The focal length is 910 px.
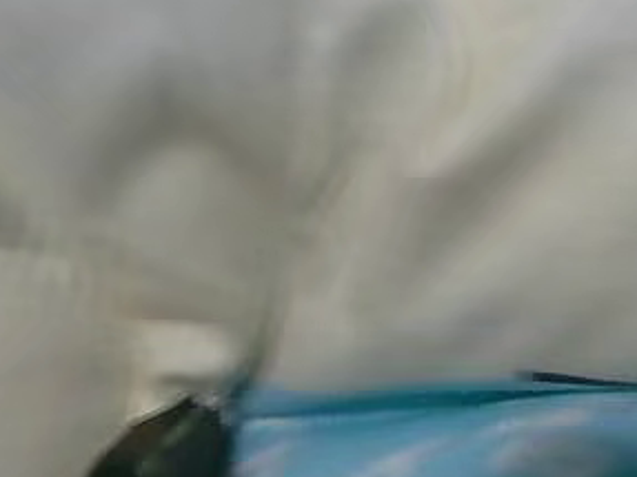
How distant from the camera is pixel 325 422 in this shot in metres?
0.099

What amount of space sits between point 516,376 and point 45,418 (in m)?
0.053

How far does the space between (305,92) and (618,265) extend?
0.122 feet

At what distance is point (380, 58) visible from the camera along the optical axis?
9.4 cm

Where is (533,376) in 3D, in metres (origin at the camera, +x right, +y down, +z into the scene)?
(0.023, 0.015, 0.094)

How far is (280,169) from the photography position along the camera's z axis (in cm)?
9.8

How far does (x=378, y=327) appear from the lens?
0.098 m

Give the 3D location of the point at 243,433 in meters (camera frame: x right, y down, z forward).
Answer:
(-0.008, 0.022, 0.101)

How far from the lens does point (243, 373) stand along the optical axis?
10.4cm

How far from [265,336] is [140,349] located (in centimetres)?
1.5

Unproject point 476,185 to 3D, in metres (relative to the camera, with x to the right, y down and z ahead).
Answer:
(0.016, -0.005, 0.089)

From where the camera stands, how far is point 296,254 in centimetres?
10.0

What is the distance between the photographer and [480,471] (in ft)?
0.297

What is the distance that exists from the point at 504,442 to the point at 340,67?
0.043 m

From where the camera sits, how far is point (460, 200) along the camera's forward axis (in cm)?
9.0

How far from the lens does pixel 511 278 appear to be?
9.2 cm

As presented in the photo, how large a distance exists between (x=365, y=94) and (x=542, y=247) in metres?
0.024
